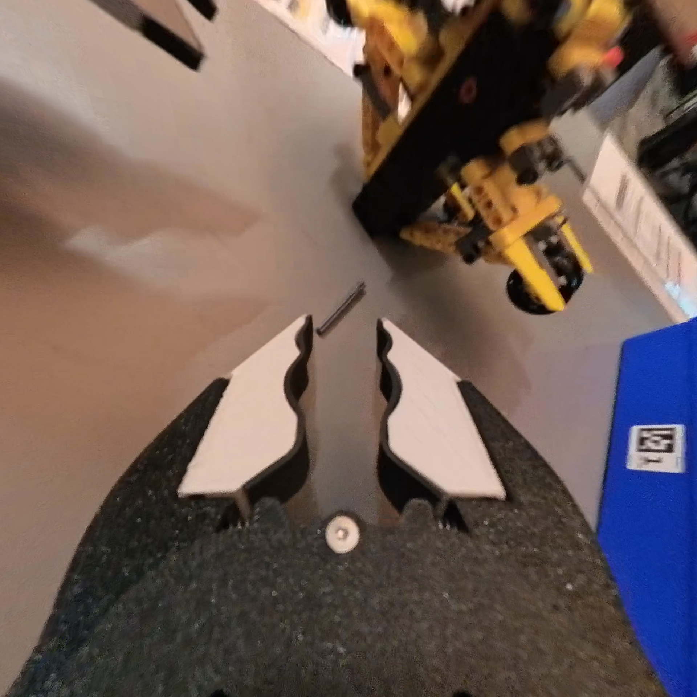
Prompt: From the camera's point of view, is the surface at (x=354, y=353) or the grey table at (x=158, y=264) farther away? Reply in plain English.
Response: Comparing the surface at (x=354, y=353) and the grey table at (x=158, y=264), the more distant object is the surface at (x=354, y=353).

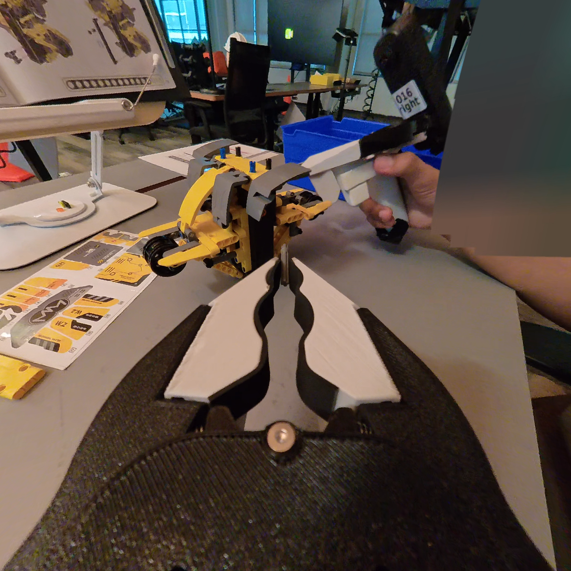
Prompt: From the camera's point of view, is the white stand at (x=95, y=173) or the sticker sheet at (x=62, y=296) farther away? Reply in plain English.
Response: Comparing the white stand at (x=95, y=173) and the sticker sheet at (x=62, y=296), the more distant object is the white stand.

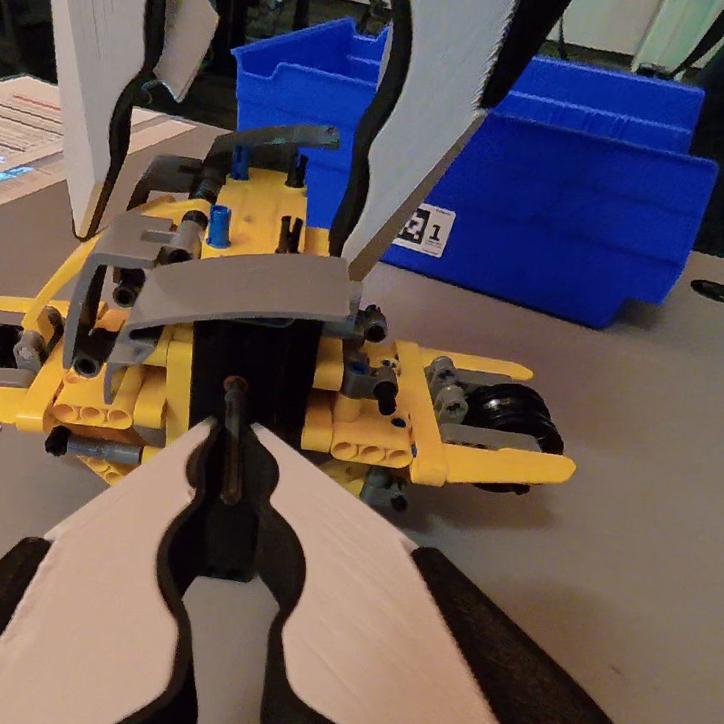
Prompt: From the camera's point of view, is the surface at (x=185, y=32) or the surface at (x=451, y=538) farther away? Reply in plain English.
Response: Comparing the surface at (x=185, y=32) and the surface at (x=451, y=538), the more distant object is the surface at (x=185, y=32).

